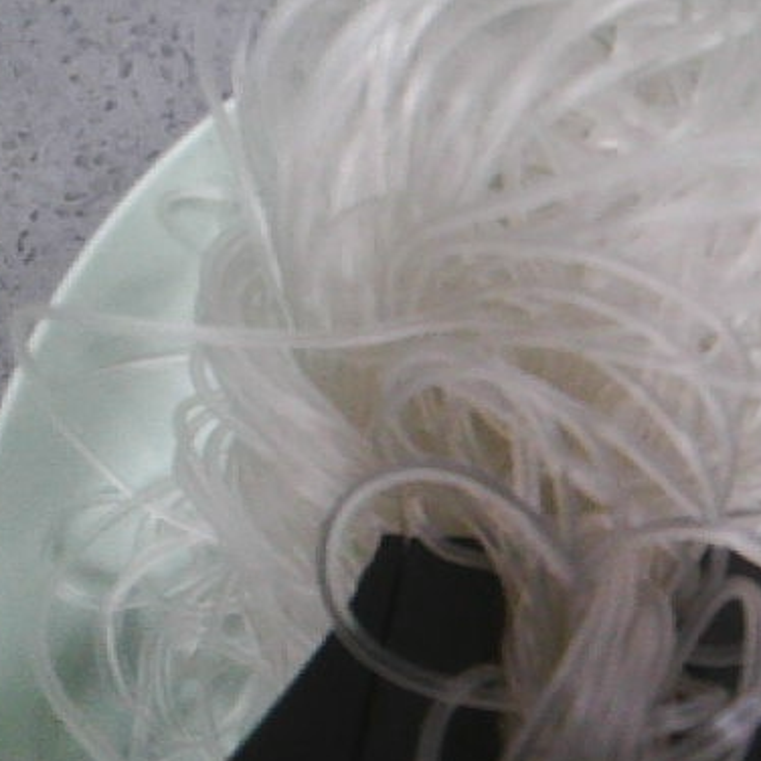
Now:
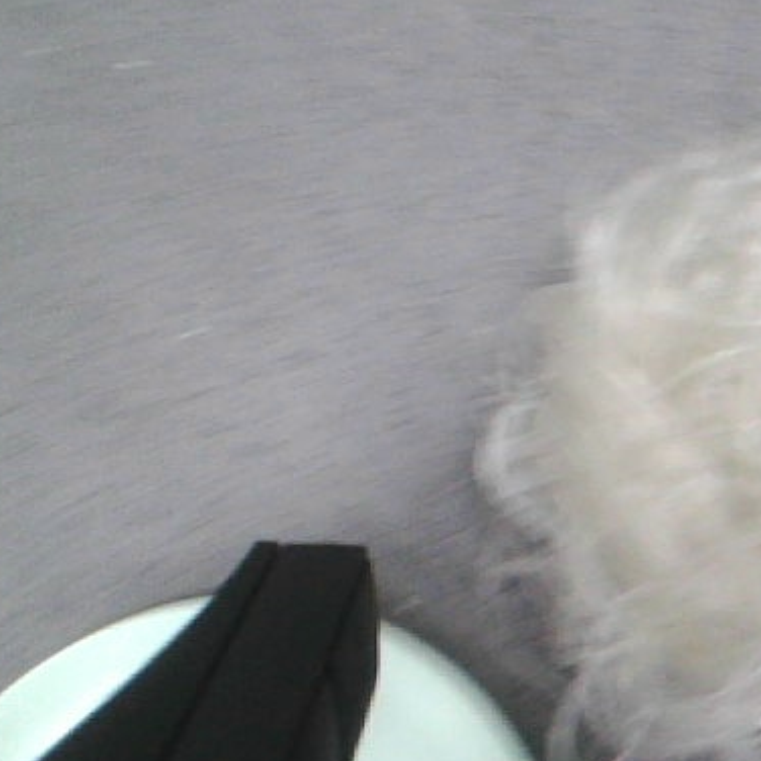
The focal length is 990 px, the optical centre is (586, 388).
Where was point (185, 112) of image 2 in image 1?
out of view
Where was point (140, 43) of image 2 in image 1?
out of view
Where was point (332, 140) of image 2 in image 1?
out of view
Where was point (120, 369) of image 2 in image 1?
out of view
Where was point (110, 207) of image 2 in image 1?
out of view
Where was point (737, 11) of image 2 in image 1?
out of view
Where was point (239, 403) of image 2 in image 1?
out of view
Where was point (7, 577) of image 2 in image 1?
out of view
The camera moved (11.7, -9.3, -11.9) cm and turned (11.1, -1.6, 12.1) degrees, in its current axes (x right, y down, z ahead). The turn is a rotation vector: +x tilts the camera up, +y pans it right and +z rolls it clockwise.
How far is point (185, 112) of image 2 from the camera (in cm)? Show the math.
Match in image 1: out of view, so can't triangulate
Estimated depth ≈ 37.4 cm
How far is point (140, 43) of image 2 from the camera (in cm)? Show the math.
Match in image 1: out of view, so can't triangulate
Estimated depth ≈ 38.6 cm
